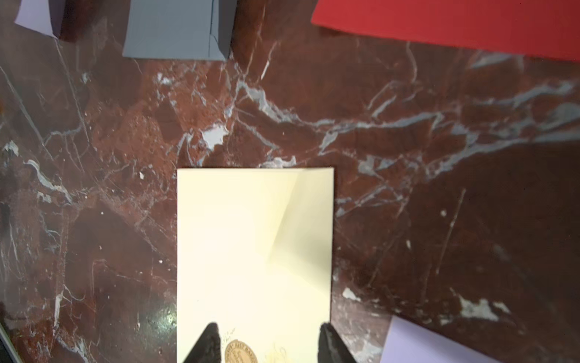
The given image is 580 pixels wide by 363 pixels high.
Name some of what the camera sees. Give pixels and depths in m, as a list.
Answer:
- seal (241, 362): 0.148 m
- envelope (254, 244): 0.147 m

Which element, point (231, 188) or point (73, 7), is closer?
point (231, 188)

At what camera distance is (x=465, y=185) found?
11.0cm

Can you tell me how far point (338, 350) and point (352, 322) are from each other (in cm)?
5.3

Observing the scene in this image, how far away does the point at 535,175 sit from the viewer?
4.00 inches

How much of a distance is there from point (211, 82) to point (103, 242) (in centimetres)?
17.1

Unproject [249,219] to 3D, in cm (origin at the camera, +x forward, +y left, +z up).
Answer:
(14.8, 2.5, -2.2)

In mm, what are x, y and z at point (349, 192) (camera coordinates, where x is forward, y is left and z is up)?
(127, -29, -6)

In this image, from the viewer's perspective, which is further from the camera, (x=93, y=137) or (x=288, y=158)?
(x=93, y=137)

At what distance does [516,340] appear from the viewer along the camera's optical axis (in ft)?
0.334

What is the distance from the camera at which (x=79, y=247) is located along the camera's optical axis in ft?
0.746

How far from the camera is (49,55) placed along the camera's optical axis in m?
0.256

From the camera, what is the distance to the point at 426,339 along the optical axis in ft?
0.368

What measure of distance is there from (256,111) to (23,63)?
0.352 m

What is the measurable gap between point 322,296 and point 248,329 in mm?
53

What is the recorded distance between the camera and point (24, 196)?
0.279m

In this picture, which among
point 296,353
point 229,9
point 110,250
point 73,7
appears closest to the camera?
point 296,353

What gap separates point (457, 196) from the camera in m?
0.111
